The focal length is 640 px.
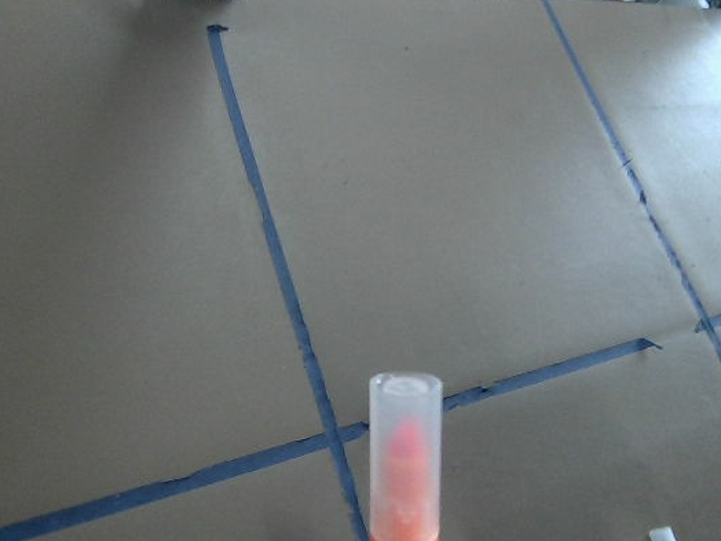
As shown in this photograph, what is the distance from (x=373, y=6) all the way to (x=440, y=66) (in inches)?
3.45

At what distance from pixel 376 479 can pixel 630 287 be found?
497 mm

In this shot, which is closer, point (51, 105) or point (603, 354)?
point (51, 105)

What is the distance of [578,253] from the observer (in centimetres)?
58.0

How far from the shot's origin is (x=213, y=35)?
525mm

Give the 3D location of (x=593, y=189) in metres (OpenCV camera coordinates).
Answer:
(0.229, -0.080, 0.626)

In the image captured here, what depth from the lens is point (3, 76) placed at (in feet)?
1.440

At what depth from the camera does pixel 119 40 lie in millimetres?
487

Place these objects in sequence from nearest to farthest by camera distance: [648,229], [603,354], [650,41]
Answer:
[603,354] → [648,229] → [650,41]

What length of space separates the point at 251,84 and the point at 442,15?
0.243 metres

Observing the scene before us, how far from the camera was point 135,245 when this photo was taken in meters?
0.424

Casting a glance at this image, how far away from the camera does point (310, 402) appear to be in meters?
0.424

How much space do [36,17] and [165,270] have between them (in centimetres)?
22.1

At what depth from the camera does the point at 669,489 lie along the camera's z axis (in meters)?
0.506

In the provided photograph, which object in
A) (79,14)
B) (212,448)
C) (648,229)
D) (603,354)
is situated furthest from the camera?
(648,229)

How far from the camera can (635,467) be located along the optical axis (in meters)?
0.503

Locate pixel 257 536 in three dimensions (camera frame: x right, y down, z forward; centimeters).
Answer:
(-6.0, 15.6, 37.7)

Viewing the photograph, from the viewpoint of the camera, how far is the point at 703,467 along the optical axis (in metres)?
0.530

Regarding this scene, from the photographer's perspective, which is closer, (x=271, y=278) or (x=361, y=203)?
(x=271, y=278)

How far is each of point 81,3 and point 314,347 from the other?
1.049 feet

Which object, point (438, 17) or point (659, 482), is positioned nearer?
point (659, 482)

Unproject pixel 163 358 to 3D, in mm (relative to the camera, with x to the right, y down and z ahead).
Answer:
(-123, 55, 400)

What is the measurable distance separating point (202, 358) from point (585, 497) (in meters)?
0.296
